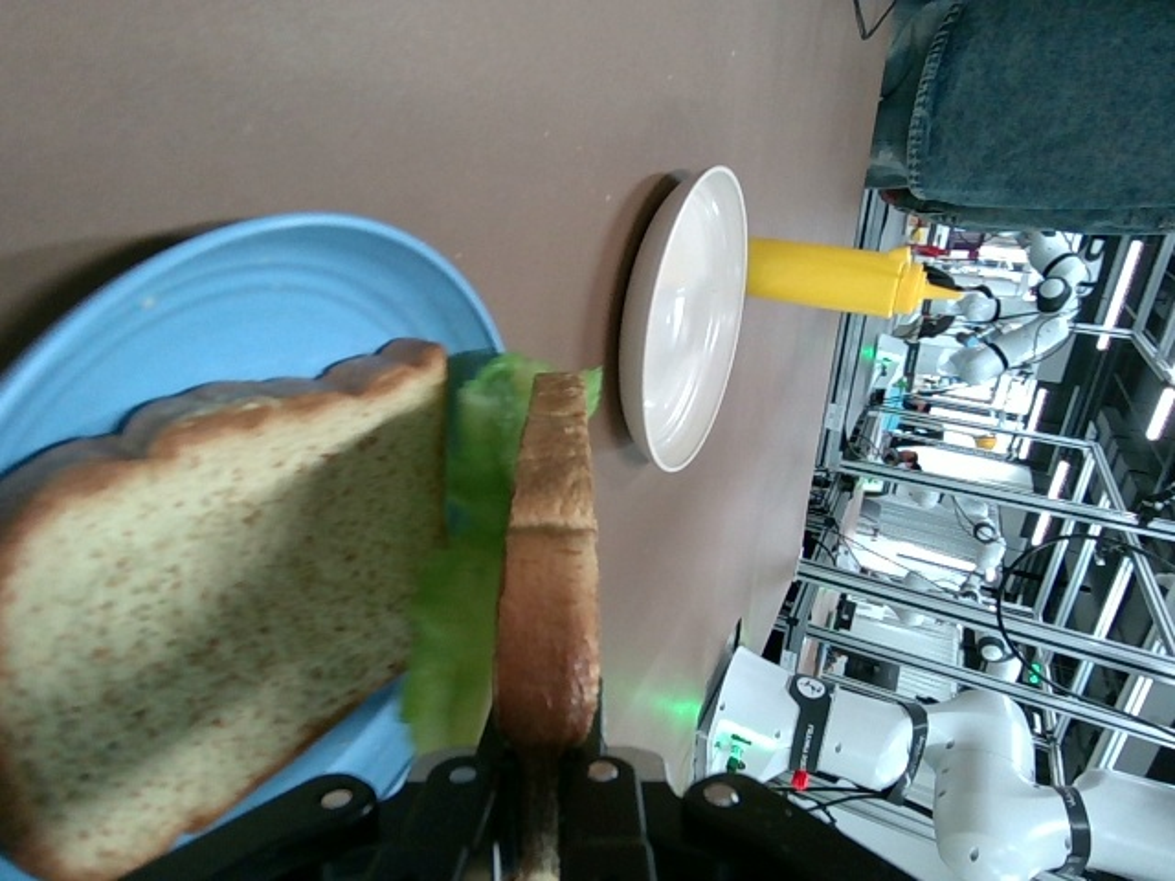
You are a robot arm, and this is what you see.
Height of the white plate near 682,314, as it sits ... 2.4cm
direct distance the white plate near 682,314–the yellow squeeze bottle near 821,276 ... 13.6cm
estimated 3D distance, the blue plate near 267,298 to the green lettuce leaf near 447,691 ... 12.2cm
